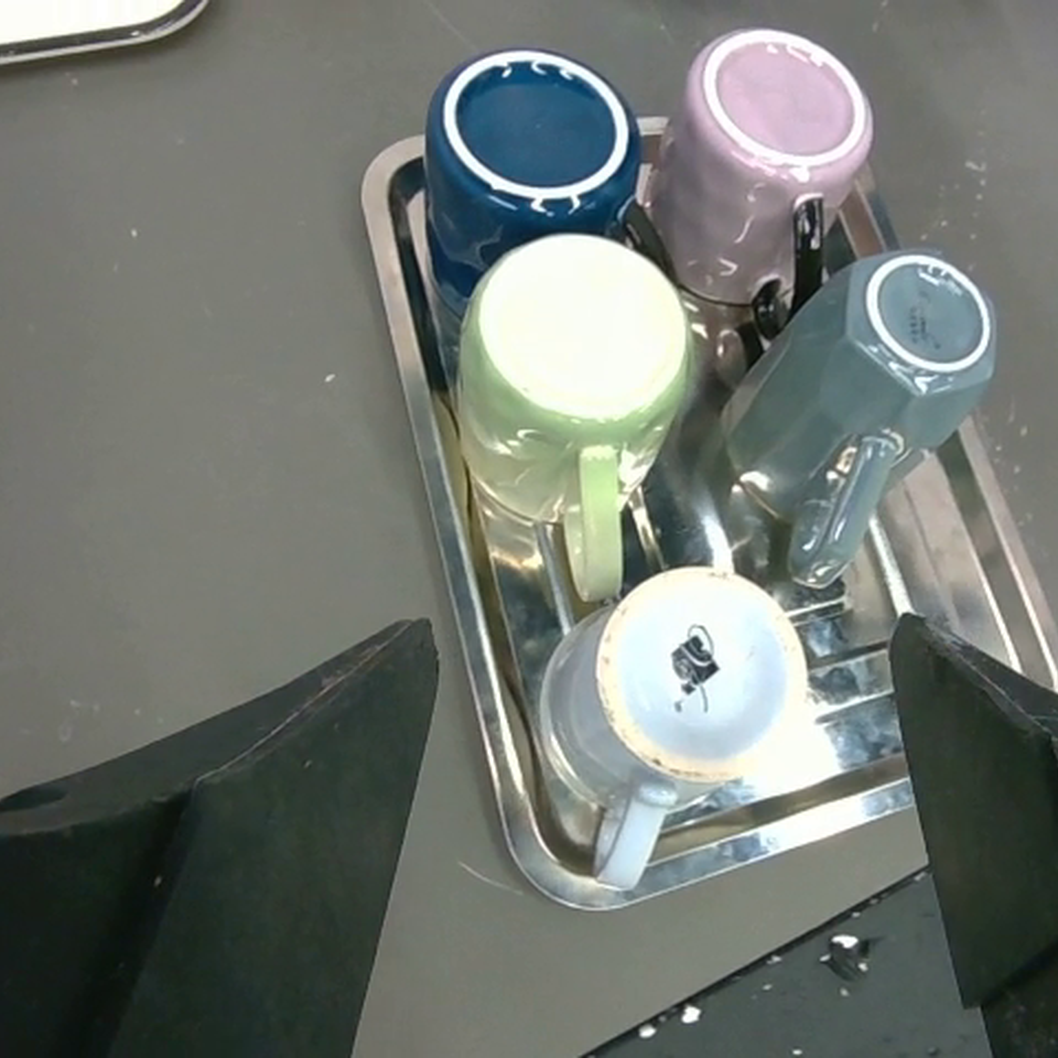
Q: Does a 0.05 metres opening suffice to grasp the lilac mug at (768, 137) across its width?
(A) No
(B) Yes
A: A
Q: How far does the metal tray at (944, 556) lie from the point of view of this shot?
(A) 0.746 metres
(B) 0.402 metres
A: B
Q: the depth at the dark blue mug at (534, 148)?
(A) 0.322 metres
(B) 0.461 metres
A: A
